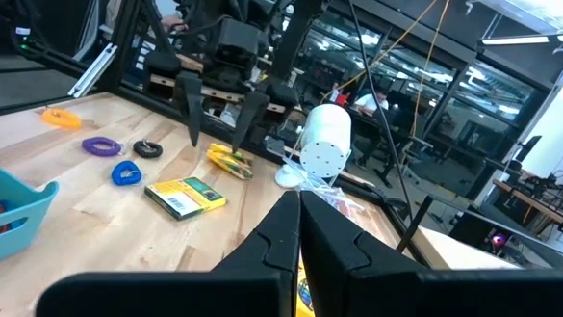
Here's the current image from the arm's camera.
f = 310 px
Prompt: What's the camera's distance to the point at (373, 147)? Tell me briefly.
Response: Around 378.4 cm.

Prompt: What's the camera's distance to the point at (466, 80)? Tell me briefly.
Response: Around 404.3 cm.

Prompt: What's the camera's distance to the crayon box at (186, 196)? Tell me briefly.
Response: Around 44.4 cm.

